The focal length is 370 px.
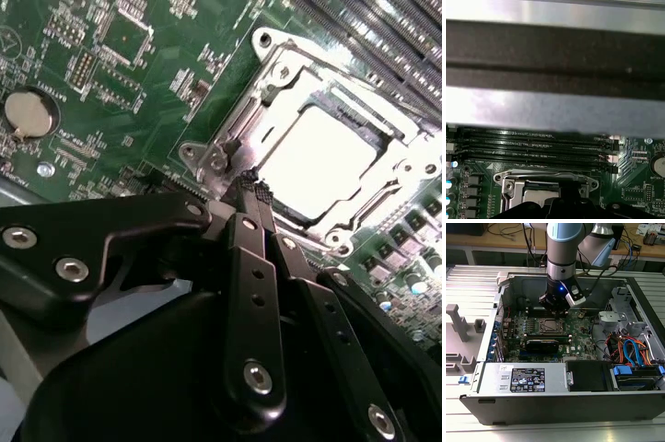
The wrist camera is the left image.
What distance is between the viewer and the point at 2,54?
0.146 m

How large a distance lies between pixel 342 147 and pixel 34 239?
0.125 metres

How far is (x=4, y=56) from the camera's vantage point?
0.481 feet

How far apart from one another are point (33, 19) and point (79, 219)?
103 mm

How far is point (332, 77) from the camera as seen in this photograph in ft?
0.467

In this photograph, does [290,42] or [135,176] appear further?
[135,176]

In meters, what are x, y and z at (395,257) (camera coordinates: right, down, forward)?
(0.089, 0.018, 0.184)

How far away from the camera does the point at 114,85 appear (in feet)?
0.495

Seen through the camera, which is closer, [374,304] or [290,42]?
[374,304]

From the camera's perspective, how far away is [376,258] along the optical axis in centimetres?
19.1

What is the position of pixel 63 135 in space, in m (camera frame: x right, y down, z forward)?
(-0.072, -0.039, 0.164)

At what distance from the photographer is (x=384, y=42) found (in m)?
0.135

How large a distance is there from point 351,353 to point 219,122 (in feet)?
0.361

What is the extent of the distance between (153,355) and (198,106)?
0.374ft

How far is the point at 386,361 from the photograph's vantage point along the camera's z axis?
9.4 cm

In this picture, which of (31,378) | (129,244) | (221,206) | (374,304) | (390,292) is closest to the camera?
(31,378)

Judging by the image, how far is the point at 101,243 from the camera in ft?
0.267

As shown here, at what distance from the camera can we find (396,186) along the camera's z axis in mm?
165

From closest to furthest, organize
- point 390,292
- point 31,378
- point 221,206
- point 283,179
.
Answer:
point 31,378
point 221,206
point 283,179
point 390,292

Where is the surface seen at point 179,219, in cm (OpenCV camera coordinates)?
(-1.2, 0.0, 10.3)

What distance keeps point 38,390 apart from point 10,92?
142 millimetres

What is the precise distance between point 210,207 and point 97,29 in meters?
0.083

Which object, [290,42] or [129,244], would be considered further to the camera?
[290,42]
